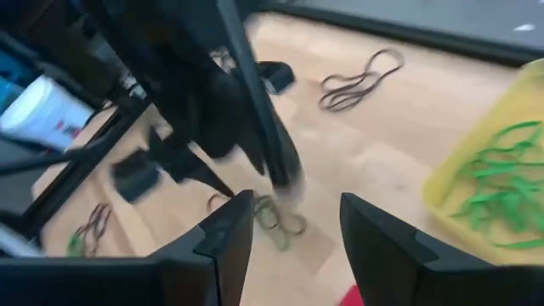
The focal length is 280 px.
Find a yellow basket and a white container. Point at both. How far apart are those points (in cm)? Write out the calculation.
Yellow basket: at (518, 109), depth ≈ 30.4 cm
White container: at (44, 118), depth ≈ 190.8 cm
Offset across the image ≈ 188.0 cm
Depth offset = 190.8 - 30.4 = 160.4 cm
Straight-line distance = √(offset across the image² + depth offset²) = √(188.0² + 160.4²) = 247.1 cm
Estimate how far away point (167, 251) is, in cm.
6.0
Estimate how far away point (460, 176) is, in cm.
30.4
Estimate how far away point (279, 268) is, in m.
0.35
